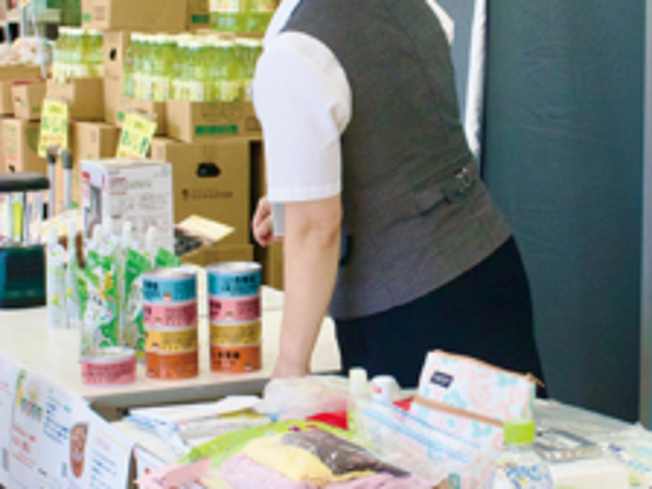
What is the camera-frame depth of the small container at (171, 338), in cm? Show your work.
Edges: (144, 342), (197, 339)
True span across the line of sight ~ 9.3 cm
Span in the image = sqrt((197 - 144)**2 + (342 - 339)**2) = 53 px
Focal length ~ 1540 px
Depth = focal length * true span / span in the image = 1540 * 9.3 / 53 = 270.2 cm
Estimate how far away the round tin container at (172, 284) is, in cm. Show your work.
Edges: (142, 285), (196, 283)
True span across the line of sight ~ 9.3 cm
Span in the image = sqrt((196 - 142)**2 + (285 - 283)**2) = 54 px
Depth = focal length * true span / span in the image = 1540 * 9.3 / 54 = 265.2 cm
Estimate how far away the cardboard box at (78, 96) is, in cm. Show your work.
Edges: (45, 96), (104, 96)
True span across the line of sight ~ 21.0 cm
Span in the image = 104 - 45 = 59 px
Depth = focal length * true span / span in the image = 1540 * 21.0 / 59 = 548.1 cm
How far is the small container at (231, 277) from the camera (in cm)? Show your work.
Edges: (207, 279), (261, 279)
True span across the line of sight ~ 9.5 cm
Span in the image = 261 - 207 = 54 px
Depth = focal length * true span / span in the image = 1540 * 9.5 / 54 = 270.9 cm
